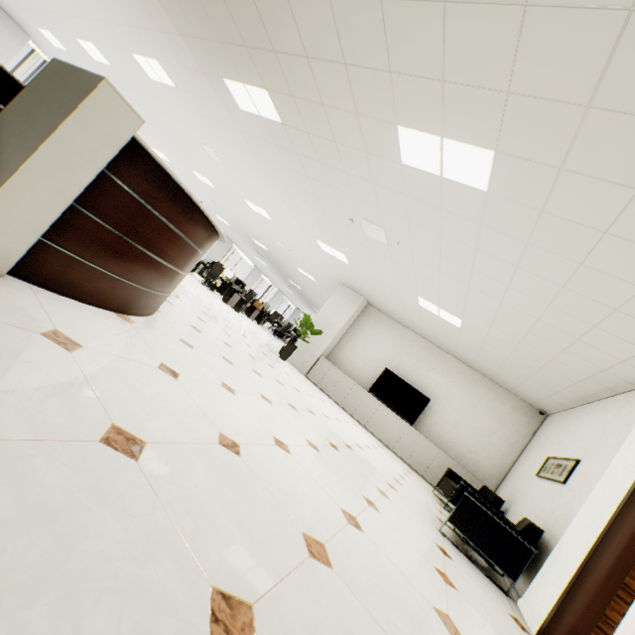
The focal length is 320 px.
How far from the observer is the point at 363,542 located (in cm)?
205

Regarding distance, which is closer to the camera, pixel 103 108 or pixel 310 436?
pixel 103 108

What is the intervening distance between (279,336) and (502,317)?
16.1 metres

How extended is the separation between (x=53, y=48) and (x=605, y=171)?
14311mm

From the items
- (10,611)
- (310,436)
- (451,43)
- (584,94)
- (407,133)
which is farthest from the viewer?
(310,436)

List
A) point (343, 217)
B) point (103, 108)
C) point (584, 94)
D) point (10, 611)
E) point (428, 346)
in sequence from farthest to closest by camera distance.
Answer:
1. point (428, 346)
2. point (343, 217)
3. point (584, 94)
4. point (103, 108)
5. point (10, 611)

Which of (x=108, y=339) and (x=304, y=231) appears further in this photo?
(x=304, y=231)

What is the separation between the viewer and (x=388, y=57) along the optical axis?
8.48ft

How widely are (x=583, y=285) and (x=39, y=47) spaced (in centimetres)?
1674

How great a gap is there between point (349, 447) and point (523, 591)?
2371 mm

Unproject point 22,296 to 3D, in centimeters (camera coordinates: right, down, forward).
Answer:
(-163, -12, 176)

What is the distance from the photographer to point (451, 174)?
3.18 meters

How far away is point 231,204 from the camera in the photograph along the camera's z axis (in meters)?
11.3

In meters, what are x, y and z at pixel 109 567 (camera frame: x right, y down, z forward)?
(-0.54, 0.65, 0.82)

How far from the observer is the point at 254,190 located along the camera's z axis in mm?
8039

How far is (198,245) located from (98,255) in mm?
959

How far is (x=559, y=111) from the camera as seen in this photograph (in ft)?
6.89

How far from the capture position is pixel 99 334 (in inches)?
79.4

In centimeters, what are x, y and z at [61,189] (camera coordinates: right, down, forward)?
(-142, -71, 176)

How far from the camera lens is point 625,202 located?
2.30 metres

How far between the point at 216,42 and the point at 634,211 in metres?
4.73

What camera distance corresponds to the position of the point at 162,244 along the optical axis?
2545 millimetres

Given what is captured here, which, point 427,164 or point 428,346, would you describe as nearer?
point 427,164
